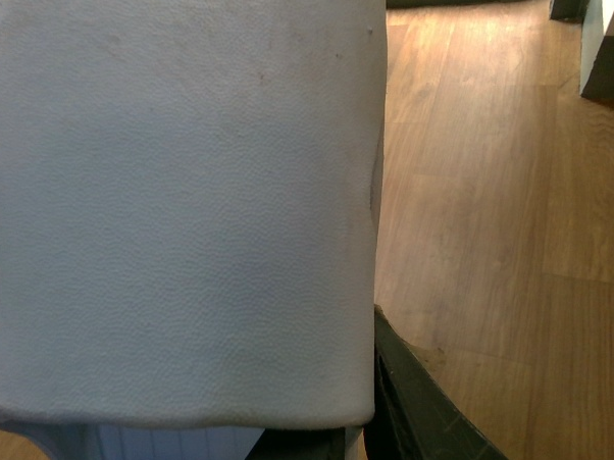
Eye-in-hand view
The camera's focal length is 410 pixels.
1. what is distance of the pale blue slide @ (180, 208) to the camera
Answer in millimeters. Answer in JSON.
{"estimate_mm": 59}
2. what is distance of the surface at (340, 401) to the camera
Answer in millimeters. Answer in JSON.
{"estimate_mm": 65}
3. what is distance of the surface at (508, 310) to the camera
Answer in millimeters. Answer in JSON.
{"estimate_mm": 497}
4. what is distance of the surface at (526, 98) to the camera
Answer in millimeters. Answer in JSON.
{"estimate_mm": 708}
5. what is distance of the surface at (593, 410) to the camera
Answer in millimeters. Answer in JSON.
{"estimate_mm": 423}
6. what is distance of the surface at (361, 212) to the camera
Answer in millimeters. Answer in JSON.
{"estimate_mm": 71}
